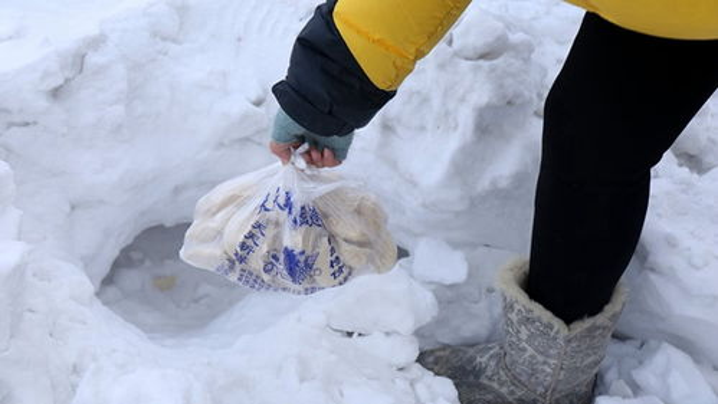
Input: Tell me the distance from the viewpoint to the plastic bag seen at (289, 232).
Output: The distance between the lens and the plastic bag seen at (289, 232) is 152 centimeters.
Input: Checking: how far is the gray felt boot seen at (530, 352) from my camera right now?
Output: The distance from the camera to the gray felt boot seen at (530, 352) comes out to 152 centimeters.
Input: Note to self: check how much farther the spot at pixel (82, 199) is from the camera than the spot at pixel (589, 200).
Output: Subtracting the depth of the spot at pixel (589, 200) from that of the spot at pixel (82, 199) gives 30 centimeters.
